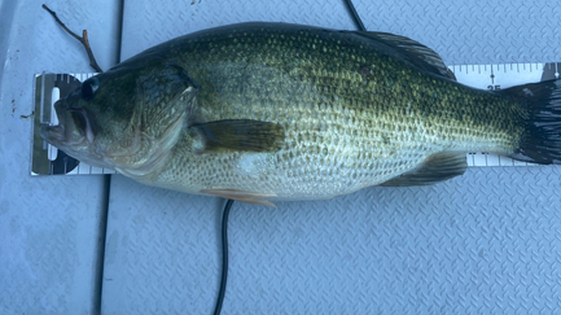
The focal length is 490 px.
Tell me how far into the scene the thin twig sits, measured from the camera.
38.4 centimeters
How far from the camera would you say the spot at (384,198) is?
37.5 centimeters
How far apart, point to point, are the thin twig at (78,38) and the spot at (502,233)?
36.1 centimeters
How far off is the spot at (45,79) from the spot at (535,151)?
36.8 centimeters
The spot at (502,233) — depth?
37.1 centimeters
